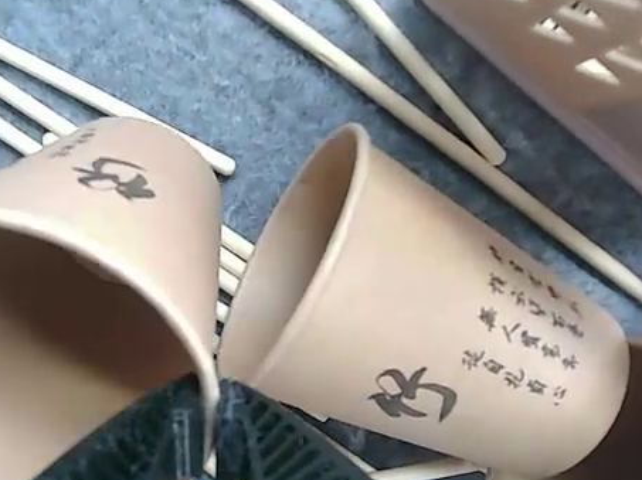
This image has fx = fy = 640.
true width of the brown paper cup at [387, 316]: 5 centimetres.
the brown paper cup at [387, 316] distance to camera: 13 centimetres.
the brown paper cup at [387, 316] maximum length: 10 centimetres.
